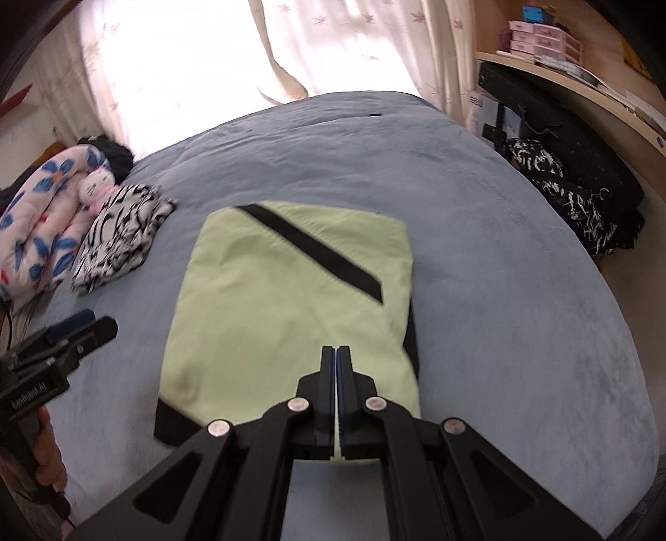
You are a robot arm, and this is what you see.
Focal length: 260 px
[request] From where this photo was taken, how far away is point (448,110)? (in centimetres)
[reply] It's 90.3cm away.
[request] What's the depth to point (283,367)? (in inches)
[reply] Point (283,367) sits about 8.7in away.
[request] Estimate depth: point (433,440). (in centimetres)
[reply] It's 6.3cm away.
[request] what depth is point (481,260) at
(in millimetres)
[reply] I'd say 296mm.
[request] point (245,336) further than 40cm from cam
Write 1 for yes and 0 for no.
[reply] 0
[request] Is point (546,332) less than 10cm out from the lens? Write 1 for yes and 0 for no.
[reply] 0
